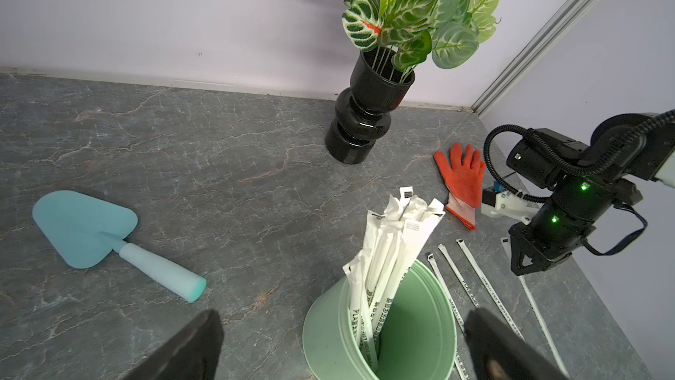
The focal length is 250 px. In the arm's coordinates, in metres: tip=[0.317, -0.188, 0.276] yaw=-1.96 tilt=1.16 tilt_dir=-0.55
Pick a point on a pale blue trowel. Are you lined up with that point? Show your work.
Pale blue trowel: at (85, 226)
Where the gripper would land if it went straight down: (260, 368)
Gap right in the image ≈ -0.222 m
Gap up in the image ≈ 0.123 m
Image right, in the arm's axes = (cos(yaw), sin(yaw)) = (cos(-1.96), sin(-1.96)) = (-0.379, -0.925)
Image up, in the arm's axes = (-sin(yaw), cos(yaw)) = (0.925, -0.379)
Move = gap right · image right + gap up · image up = -0.222 · (-0.379, -0.925) + 0.123 · (0.925, -0.379) = (0.198, 0.159) m
Goal = tip + move = (0.317, -0.188) + (0.198, 0.159) = (0.515, -0.029) m
Length of the move = √(0.198² + 0.159²) = 0.254 m
Lined up (within 0.02 m)? 0.254 ≥ 0.02, so no
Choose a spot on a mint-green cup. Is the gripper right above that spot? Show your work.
Mint-green cup: at (430, 330)
Where the gripper would land if it went straight down: (260, 368)
Gap right in the image ≈ 0.124 m
Gap up in the image ≈ 0.020 m
Image right, in the arm's axes = (cos(yaw), sin(yaw)) = (cos(-1.96), sin(-1.96)) = (-0.379, -0.925)
Image up, in the arm's axes = (-sin(yaw), cos(yaw)) = (0.925, -0.379)
Move = gap right · image right + gap up · image up = 0.124 · (-0.379, -0.925) + 0.020 · (0.925, -0.379) = (-0.028, -0.122) m
Goal = tip + move = (0.317, -0.188) + (-0.028, -0.122) = (0.289, -0.310) m
Length of the move = √((-0.028)² + (-0.122)²) = 0.125 m
Lined up (within 0.02 m)? 0.125 ≥ 0.02, so no
